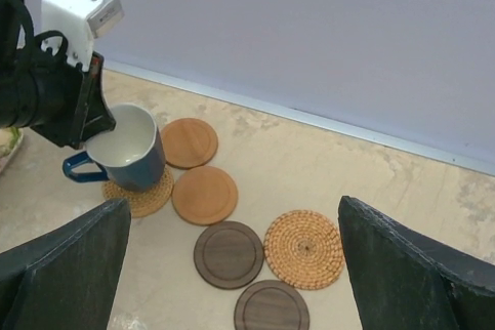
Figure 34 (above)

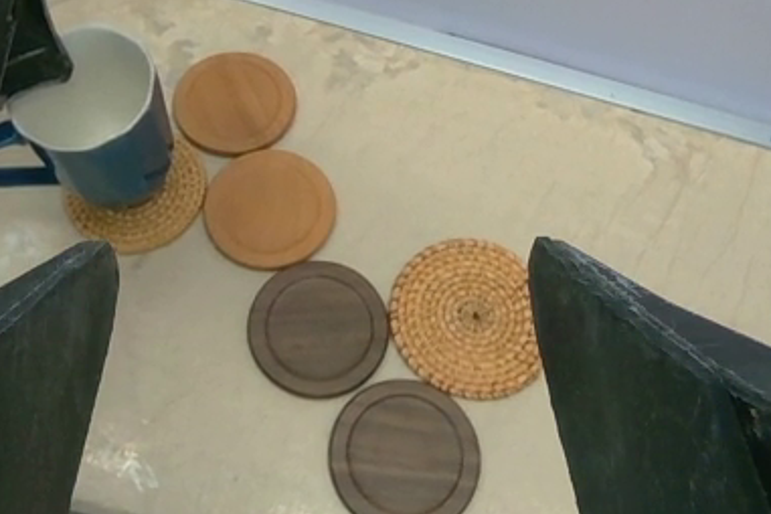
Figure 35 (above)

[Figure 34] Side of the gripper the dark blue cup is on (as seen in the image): left
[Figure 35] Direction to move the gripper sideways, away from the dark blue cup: right.
